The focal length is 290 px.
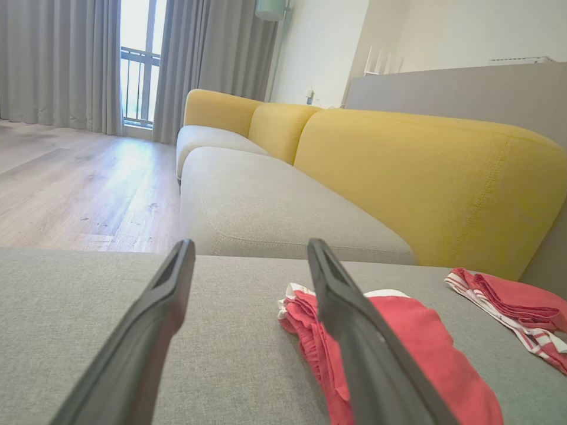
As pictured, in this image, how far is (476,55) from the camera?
4.644 ft

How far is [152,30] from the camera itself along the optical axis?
3.12 m

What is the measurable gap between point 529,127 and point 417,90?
53.8 cm

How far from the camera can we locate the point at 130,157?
7.785ft

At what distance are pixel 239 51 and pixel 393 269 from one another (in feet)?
11.54

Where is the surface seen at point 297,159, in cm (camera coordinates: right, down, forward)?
(7.4, -30.0, 167.9)

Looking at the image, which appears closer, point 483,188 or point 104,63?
point 483,188

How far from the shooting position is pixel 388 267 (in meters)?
0.53

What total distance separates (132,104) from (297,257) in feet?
11.59

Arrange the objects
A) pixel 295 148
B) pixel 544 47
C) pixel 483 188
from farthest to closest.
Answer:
pixel 295 148, pixel 544 47, pixel 483 188

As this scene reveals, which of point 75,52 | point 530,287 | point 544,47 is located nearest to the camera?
point 530,287

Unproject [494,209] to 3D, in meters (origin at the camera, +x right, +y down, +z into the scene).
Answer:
(0.486, -0.005, 0.716)

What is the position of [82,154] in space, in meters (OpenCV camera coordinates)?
(-1.591, -0.469, 2.130)

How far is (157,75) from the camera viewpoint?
3256 mm

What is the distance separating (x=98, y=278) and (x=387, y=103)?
154.1 centimetres

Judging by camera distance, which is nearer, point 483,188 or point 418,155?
point 483,188

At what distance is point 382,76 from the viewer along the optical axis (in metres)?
1.59

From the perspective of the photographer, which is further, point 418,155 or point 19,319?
point 418,155

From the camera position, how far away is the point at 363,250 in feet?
2.26

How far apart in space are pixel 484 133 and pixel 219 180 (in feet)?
2.29

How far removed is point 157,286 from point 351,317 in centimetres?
5.4

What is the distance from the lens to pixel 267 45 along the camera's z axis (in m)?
3.44

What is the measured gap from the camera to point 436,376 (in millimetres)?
212
